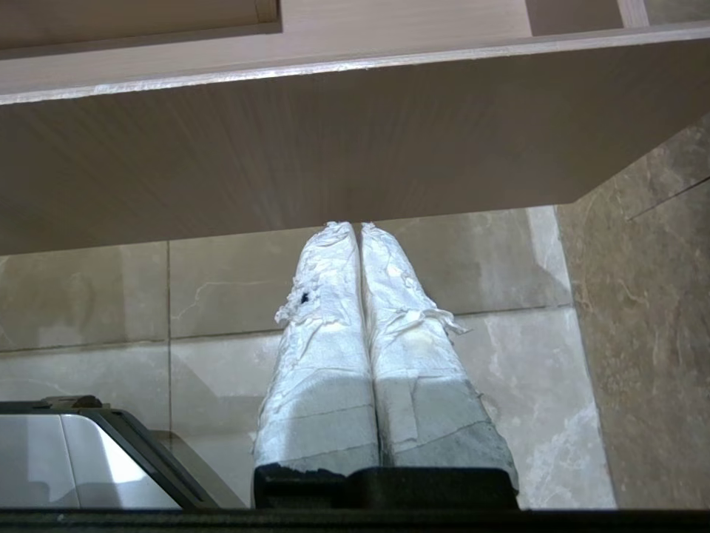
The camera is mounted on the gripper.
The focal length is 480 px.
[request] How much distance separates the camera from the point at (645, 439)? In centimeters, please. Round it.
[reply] roughly 57 cm
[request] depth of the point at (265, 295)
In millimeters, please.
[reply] roughly 653 mm
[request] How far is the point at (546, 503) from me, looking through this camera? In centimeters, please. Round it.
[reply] roughly 64 cm
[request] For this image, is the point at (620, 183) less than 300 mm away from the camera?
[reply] no
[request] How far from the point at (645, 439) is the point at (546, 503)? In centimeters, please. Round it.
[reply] roughly 15 cm
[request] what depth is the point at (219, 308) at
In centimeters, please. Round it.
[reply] roughly 65 cm
